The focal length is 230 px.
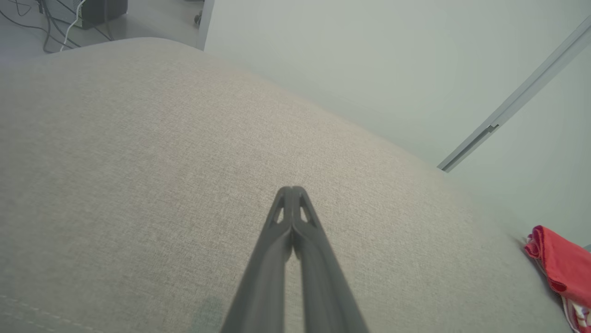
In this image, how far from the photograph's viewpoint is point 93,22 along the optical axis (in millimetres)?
1179

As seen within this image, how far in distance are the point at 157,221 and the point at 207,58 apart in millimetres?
360

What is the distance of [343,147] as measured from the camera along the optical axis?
0.366 metres

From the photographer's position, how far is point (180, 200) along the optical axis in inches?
7.34

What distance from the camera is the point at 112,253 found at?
0.147m

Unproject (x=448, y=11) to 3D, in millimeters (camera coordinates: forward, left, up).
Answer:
(584, -417, 454)

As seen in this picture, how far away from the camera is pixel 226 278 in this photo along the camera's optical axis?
6.56 inches

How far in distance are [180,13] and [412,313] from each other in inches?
106.15

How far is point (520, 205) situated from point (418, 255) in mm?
1036

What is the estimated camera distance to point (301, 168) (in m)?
0.277

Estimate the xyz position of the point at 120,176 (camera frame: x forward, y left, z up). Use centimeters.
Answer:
(17.8, 14.1, 0.2)

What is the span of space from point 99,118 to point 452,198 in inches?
20.90

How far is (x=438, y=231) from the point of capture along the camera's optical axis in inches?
12.19

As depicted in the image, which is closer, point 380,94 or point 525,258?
point 525,258

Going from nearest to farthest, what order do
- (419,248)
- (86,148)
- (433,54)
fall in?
(86,148), (419,248), (433,54)

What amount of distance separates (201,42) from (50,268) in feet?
2.690

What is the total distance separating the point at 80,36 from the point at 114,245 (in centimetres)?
149.3

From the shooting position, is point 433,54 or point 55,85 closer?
point 55,85

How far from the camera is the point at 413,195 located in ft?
1.152

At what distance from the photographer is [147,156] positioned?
7.84 inches

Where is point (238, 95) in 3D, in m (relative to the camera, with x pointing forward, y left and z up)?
(0.346, 0.088, 0.128)

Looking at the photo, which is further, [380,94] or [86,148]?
[380,94]

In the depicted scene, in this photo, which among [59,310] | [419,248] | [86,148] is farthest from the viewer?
[419,248]
